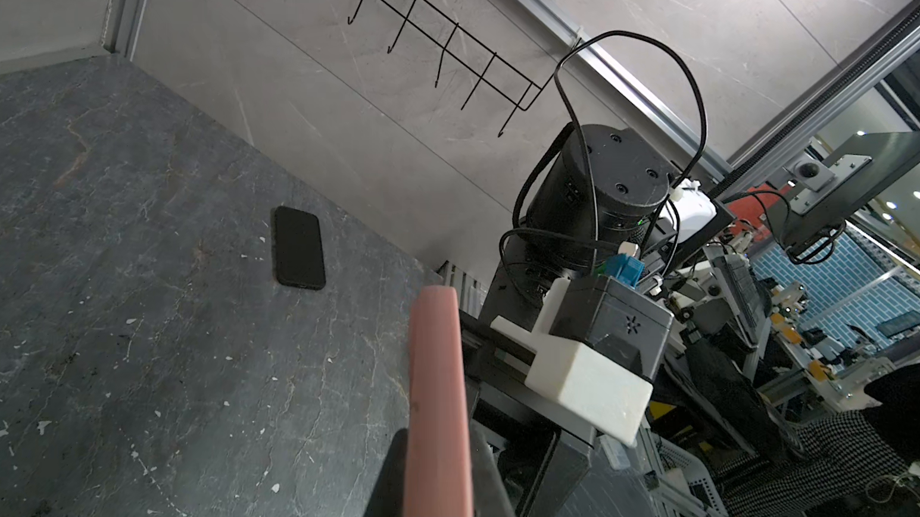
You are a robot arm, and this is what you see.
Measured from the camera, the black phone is 62.6 cm away.
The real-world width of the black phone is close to 7.9 cm.
